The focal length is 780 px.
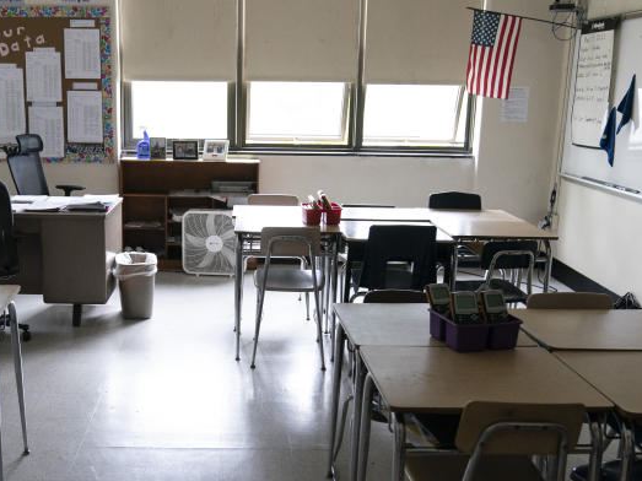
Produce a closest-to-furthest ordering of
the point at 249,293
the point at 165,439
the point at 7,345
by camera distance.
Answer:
the point at 165,439
the point at 7,345
the point at 249,293

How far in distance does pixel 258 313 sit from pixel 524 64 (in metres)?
3.88

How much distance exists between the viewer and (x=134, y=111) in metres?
7.42

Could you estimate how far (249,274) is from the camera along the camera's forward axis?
23.6 feet

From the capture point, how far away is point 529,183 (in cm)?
753

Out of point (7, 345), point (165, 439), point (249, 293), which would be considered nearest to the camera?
point (165, 439)

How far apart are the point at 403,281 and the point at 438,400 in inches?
100

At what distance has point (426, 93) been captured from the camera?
25.1 ft

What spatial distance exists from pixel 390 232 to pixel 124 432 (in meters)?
1.89

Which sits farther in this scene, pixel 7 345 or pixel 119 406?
pixel 7 345

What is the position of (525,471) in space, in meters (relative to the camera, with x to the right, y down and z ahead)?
(0.67, 0.76, 2.61)

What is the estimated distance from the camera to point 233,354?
4.97 meters

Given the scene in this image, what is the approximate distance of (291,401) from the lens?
14.0ft

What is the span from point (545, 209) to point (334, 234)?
3.32 metres

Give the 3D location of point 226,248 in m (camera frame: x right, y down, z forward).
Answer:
(-0.84, 0.07, 6.88)

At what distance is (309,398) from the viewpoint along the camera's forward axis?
4352 millimetres

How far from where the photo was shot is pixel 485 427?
224cm

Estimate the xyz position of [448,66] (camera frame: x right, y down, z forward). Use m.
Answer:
(1.15, -1.58, 7.45)

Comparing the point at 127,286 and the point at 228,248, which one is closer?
the point at 127,286

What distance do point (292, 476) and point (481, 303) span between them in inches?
46.8

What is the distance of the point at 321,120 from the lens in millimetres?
7598

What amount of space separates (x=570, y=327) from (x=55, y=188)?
5290mm

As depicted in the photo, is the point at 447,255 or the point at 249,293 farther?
the point at 249,293
